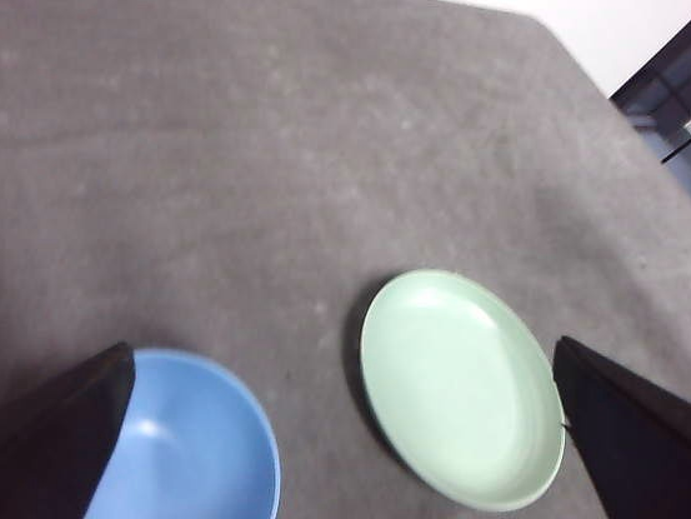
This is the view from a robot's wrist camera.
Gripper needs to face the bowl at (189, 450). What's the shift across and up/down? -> left by 9.9 cm, down by 18.8 cm
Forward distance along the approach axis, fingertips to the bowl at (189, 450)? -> 17.7 cm
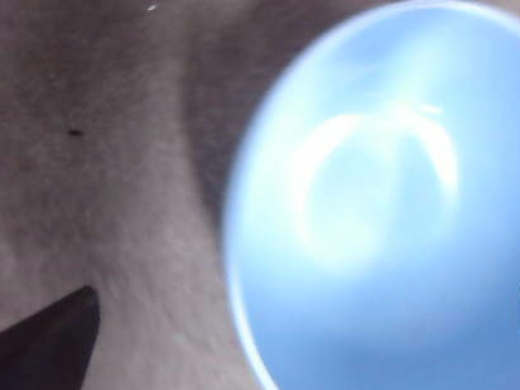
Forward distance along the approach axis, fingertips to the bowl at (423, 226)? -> 9.9 cm
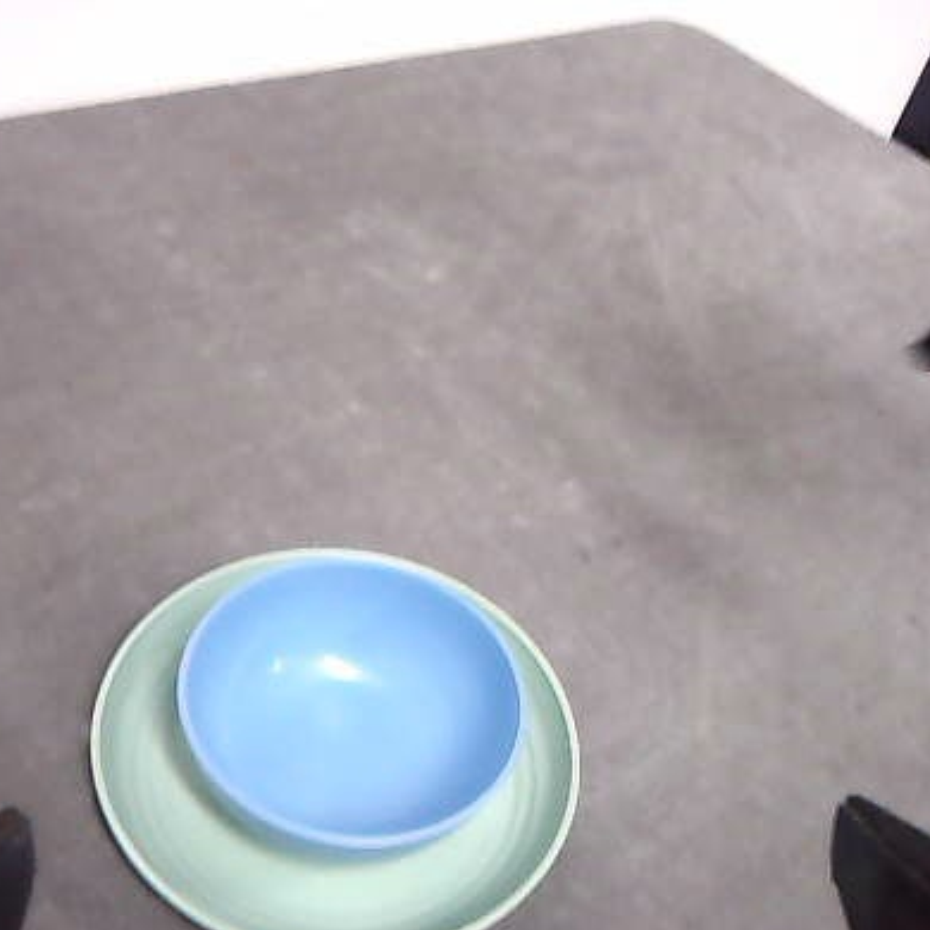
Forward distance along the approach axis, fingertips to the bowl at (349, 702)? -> 33.2 cm
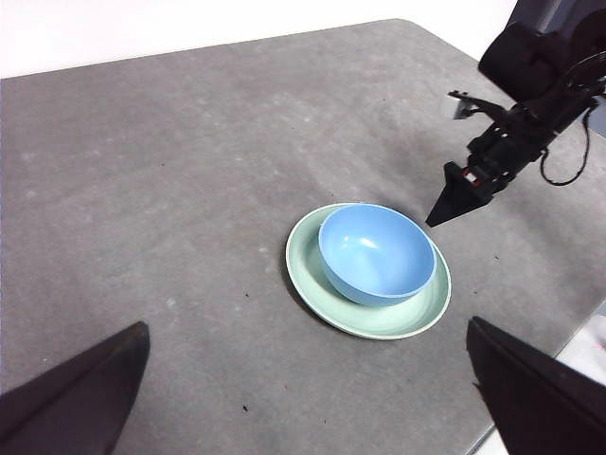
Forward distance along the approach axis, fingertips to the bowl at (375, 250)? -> 39.0 cm
